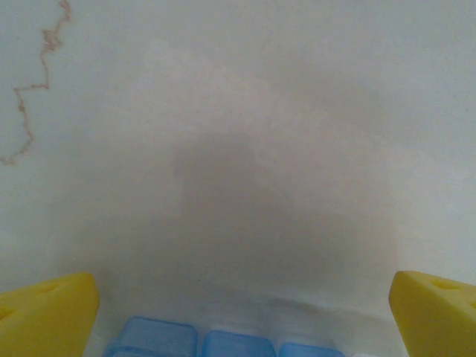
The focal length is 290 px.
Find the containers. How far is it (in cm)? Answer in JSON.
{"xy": [223, 343], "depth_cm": 10.2}
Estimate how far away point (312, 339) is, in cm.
10.9
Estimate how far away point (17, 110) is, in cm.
9.7
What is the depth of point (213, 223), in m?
0.104
